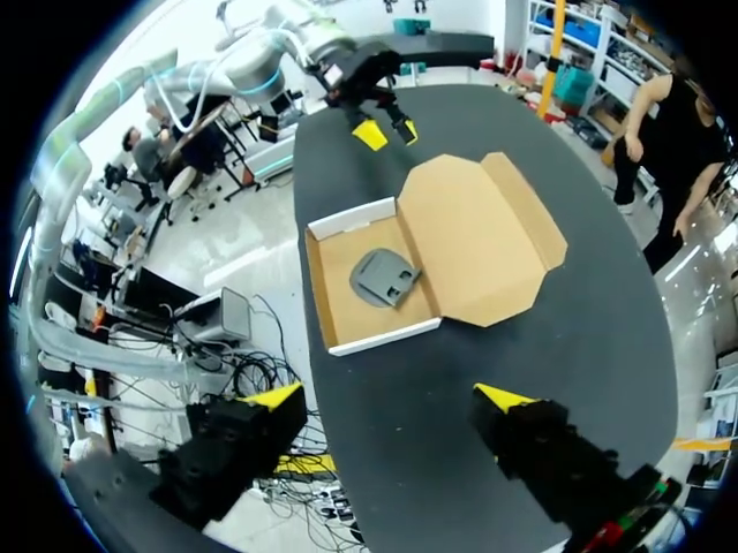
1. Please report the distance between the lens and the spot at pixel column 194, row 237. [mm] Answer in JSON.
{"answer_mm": 1566}
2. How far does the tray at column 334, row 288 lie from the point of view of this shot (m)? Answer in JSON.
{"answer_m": 0.354}
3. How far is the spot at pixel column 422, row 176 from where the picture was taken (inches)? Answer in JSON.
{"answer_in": 13.0}
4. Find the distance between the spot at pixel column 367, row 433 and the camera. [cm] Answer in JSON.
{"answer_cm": 28.3}
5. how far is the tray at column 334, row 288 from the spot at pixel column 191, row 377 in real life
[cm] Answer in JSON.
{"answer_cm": 94.8}
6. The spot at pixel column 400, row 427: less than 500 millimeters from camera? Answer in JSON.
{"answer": true}
